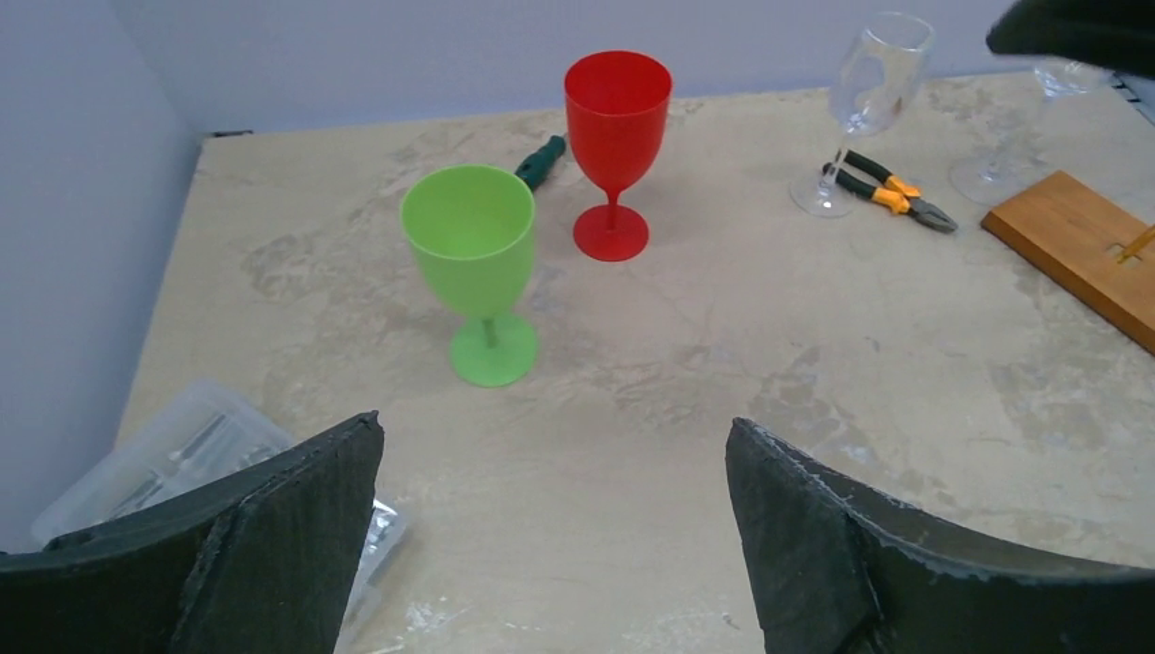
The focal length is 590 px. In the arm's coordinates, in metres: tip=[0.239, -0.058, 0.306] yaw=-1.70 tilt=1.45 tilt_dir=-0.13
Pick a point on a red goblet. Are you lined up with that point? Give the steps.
Red goblet: pixel (619, 85)
Spot straight below the gripper: (571, 617)
Error right in the picture: about 0.036 m
Error up in the picture: about 0.368 m
Picture right, in the arm's axes = (cos(yaw), sin(yaw)) = (cos(-1.70), sin(-1.70)) = (-0.129, -0.992)
Picture up, in the arm's axes = (-sin(yaw), cos(yaw)) = (0.992, -0.129)
Move = error right * picture right + error up * picture up = 0.036 * (-0.129, -0.992) + 0.368 * (0.992, -0.129) = (0.360, -0.083) m
Target = tip + move = (0.239, -0.058) + (0.360, -0.083) = (0.599, -0.141) m
Length of the move = sqrt(0.360^2 + (-0.083)^2) = 0.369 m
Lined up (within 0.02 m)? 0.369 >= 0.02, so no
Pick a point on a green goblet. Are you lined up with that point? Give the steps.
Green goblet: pixel (467, 207)
Spot straight below the gripper: (571, 617)
Error right in the picture: about -0.073 m
Error up in the picture: about 0.237 m
Picture right, in the arm's axes = (cos(yaw), sin(yaw)) = (cos(-1.70), sin(-1.70)) = (-0.129, -0.992)
Picture up, in the arm's axes = (-sin(yaw), cos(yaw)) = (0.992, -0.129)
Move = error right * picture right + error up * picture up = -0.073 * (-0.129, -0.992) + 0.237 * (0.992, -0.129) = (0.245, 0.042) m
Target = tip + move = (0.239, -0.058) + (0.245, 0.042) = (0.484, -0.016) m
Length of the move = sqrt(0.245^2 + 0.042^2) = 0.249 m
Lined up (within 0.02 m)? 0.249 >= 0.02, so no
